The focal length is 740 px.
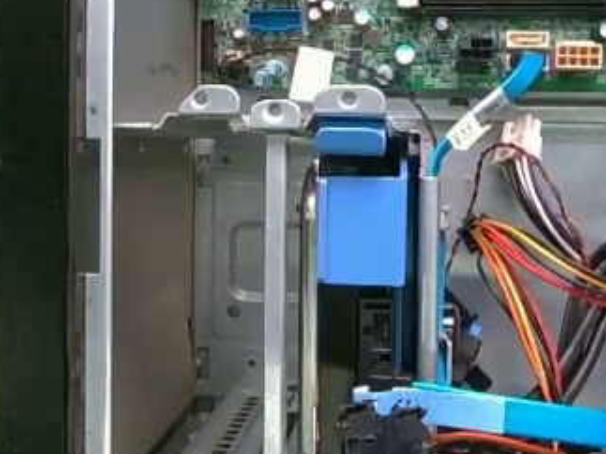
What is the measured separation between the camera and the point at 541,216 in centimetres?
29.4

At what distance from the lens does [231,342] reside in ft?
1.140

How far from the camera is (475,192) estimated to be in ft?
1.038

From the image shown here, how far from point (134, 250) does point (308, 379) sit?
0.097 meters

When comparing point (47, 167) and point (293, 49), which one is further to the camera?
point (293, 49)

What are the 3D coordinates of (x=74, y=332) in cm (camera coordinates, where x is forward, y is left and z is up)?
(17.8, 5.3, -2.4)

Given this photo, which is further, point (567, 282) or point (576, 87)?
point (576, 87)

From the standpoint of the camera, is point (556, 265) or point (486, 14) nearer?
point (556, 265)

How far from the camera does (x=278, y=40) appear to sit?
1.039 feet

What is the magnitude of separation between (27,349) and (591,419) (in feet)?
0.446

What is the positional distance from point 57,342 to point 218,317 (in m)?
0.173

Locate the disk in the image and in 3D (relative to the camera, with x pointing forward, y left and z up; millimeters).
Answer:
(363, 235), at (181, -15, -2)

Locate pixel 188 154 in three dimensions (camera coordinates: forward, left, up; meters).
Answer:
(0.331, 0.051, 0.033)

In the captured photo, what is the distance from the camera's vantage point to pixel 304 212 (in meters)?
0.190

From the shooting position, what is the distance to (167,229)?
0.302 m

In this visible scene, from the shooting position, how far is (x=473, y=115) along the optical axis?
262mm

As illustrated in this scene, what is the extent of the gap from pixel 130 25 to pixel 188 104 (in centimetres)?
8.5

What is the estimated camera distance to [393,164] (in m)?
0.181
